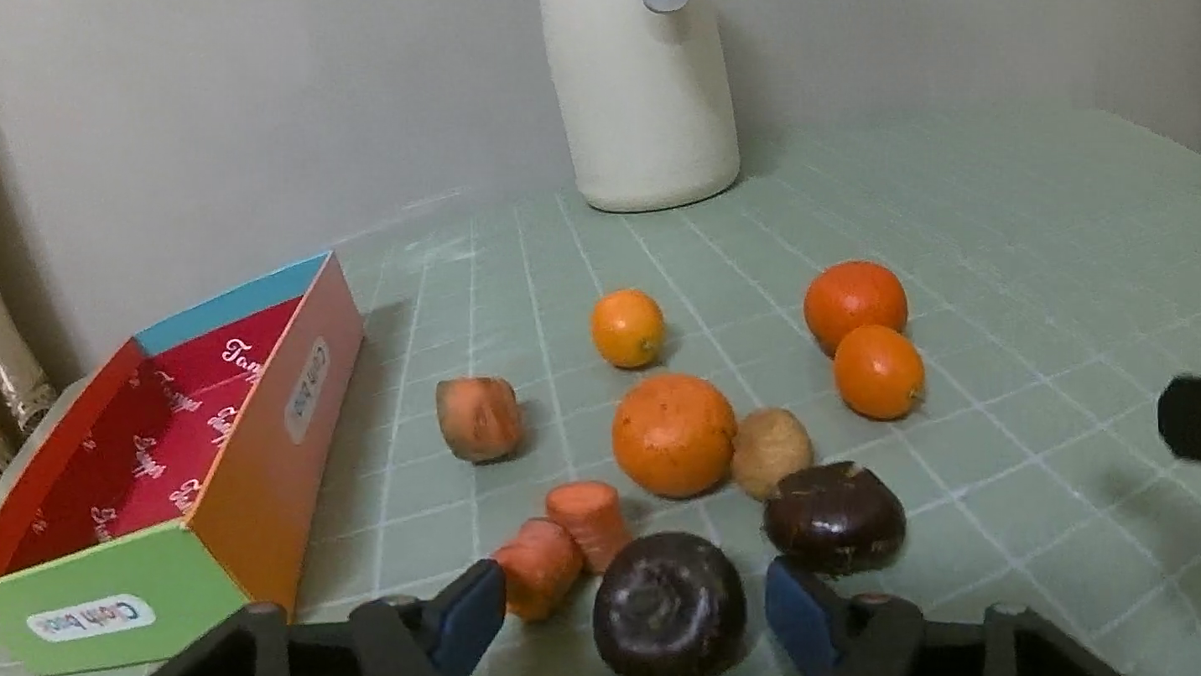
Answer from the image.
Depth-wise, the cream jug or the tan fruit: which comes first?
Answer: the tan fruit
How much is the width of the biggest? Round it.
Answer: 0.04 m
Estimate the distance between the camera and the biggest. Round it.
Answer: 0.18 m
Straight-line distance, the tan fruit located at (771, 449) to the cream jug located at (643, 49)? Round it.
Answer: 0.30 m
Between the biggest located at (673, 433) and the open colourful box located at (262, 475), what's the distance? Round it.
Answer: 0.14 m
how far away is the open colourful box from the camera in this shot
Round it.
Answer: 0.19 m
